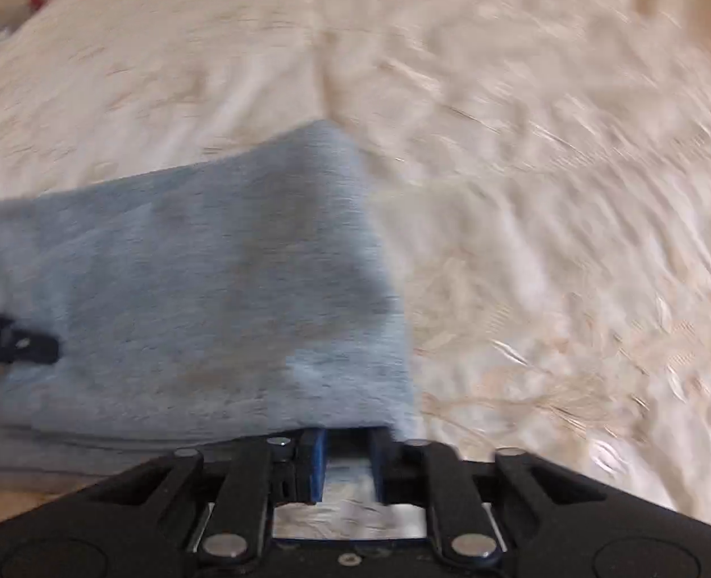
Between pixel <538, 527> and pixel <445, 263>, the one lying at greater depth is pixel <445, 263>.
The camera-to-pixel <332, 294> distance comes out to six inches.
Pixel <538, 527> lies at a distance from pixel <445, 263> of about five inches.
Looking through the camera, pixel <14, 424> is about six inches away.
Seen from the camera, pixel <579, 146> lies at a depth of eight inches.
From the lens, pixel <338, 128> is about nine inches away.
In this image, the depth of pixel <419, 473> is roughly three inches.
